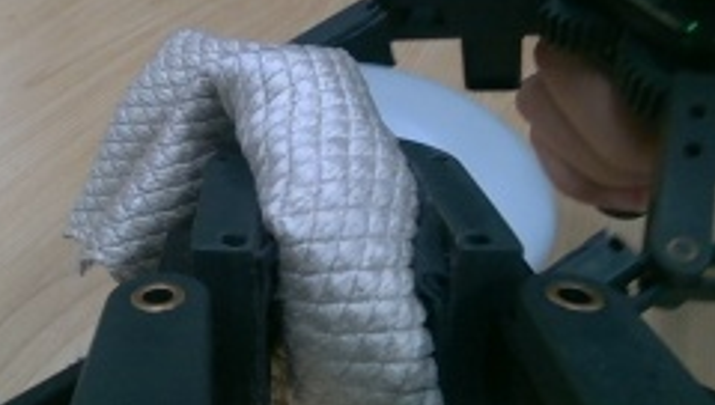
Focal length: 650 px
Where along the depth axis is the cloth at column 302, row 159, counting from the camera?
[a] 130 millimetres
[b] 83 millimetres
b

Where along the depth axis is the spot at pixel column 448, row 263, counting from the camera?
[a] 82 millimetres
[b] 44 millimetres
a

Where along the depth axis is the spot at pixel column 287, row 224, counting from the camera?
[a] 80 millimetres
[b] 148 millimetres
a

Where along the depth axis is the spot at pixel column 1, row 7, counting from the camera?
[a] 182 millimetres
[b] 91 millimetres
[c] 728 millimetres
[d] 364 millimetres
d

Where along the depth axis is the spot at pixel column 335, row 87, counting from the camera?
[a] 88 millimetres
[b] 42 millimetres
a

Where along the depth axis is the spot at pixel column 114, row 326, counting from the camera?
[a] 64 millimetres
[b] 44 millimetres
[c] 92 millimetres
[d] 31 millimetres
a

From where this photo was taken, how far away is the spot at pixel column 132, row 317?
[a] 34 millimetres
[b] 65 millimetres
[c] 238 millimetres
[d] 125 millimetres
b

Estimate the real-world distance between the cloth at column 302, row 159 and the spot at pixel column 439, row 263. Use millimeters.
21 millimetres

